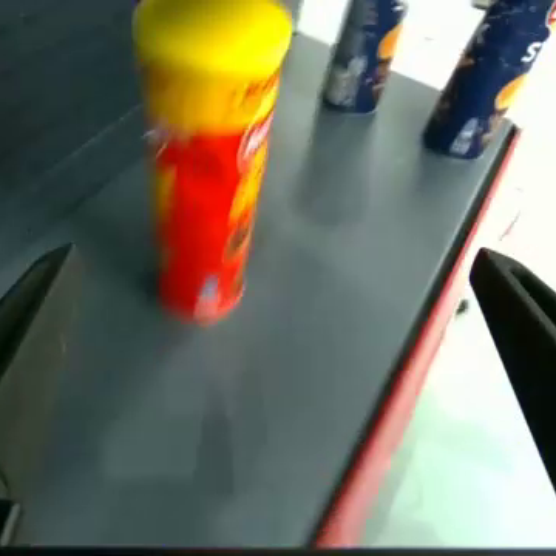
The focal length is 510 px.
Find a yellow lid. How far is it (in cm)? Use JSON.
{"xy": [203, 36], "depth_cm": 21.8}
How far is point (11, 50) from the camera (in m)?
0.312
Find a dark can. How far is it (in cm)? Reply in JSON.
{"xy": [511, 33], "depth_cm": 41.6}
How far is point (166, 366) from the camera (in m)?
0.356
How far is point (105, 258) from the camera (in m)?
0.410
